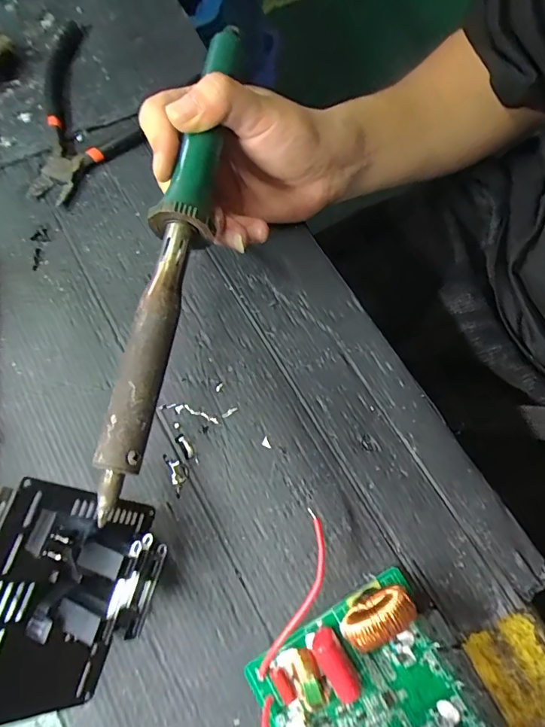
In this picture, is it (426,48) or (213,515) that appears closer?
(213,515)

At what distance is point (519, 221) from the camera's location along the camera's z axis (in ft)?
1.255

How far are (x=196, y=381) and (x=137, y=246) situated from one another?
0.108 metres

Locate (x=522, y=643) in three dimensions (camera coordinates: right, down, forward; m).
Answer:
(0.130, 0.145, 0.240)

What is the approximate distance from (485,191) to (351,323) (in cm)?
19.9

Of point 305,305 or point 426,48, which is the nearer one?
point 305,305

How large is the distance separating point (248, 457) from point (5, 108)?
34.0 cm

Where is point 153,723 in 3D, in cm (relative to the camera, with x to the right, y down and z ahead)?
(-6.0, 18.1, 23.2)

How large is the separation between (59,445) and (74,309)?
8.9 centimetres

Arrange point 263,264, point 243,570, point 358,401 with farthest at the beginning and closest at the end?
point 263,264 > point 358,401 > point 243,570

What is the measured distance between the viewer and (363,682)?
23.4cm

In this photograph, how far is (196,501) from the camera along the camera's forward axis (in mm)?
266

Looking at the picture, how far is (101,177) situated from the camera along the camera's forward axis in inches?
13.34

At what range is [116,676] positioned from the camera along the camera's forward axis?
23.9cm

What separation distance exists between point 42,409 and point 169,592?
13.3 centimetres

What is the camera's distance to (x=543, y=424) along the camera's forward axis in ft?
1.114

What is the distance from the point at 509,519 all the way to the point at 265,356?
168 mm

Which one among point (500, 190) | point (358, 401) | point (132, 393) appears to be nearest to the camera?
point (132, 393)

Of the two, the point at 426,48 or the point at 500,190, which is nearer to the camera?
the point at 500,190

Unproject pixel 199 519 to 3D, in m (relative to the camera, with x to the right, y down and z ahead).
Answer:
(-0.042, 0.089, 0.263)

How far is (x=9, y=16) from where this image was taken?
39.8cm

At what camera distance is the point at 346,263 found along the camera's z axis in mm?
400

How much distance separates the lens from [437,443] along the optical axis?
0.889ft
